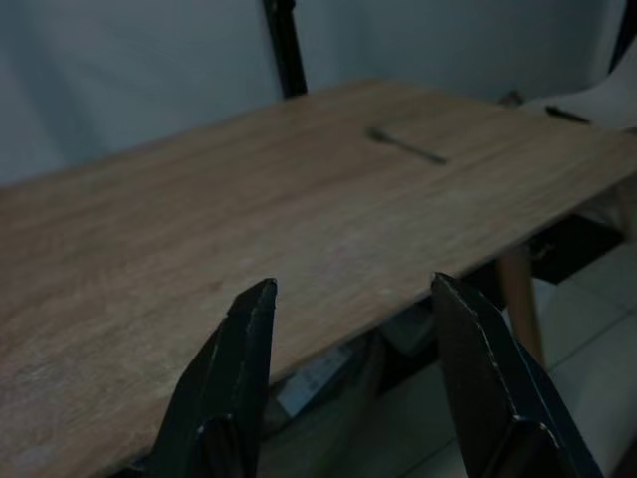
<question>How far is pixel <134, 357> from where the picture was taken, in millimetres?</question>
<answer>Roughly 312 millimetres.</answer>
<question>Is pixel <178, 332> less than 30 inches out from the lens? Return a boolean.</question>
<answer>True</answer>
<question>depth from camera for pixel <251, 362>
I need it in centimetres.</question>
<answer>8.1 centimetres or so.</answer>
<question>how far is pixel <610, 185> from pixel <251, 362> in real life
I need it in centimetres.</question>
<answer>Roughly 44.8 centimetres in a straight line.</answer>
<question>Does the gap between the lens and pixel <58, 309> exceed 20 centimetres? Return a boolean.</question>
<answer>True</answer>
